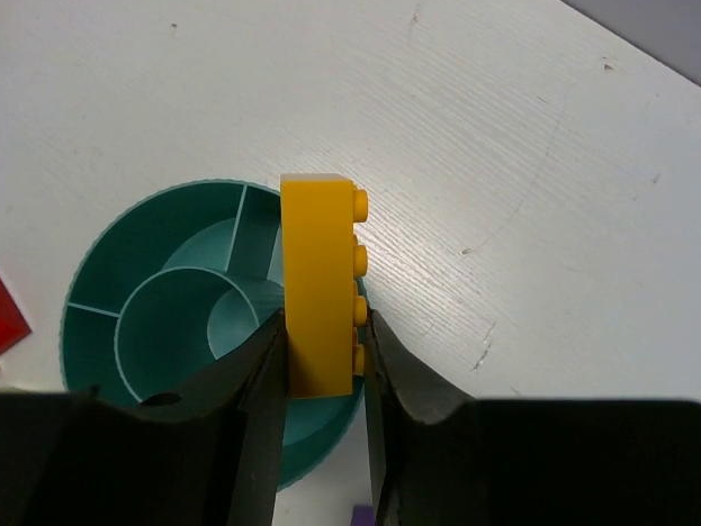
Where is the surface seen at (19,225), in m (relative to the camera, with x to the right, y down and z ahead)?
(-0.239, -0.027, 0.314)

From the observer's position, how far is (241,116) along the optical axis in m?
0.31

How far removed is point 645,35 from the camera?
0.29m

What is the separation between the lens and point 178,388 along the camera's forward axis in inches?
3.26

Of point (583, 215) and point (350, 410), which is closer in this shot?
point (350, 410)

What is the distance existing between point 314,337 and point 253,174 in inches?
7.99

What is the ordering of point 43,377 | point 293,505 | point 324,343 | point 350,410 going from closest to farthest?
1. point 324,343
2. point 350,410
3. point 293,505
4. point 43,377

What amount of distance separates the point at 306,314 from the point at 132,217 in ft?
0.43

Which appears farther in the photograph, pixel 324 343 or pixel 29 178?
pixel 29 178

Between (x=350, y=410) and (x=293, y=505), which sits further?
(x=293, y=505)

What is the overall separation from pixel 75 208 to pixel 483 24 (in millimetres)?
314

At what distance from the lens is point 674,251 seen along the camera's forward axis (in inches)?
11.00

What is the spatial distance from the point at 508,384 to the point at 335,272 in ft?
0.66

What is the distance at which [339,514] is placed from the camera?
27.8 centimetres

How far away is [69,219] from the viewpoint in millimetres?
312

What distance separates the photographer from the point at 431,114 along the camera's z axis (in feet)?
0.98

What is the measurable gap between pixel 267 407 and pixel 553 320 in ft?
0.78

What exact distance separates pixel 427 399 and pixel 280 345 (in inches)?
1.92

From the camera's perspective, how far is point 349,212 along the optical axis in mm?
122

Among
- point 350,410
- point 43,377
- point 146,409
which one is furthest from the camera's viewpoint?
point 43,377

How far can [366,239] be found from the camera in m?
0.29

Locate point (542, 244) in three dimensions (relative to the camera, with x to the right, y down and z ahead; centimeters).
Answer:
(12.5, -1.2, 28.6)

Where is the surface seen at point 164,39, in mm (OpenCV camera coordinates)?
(-135, -163, 320)
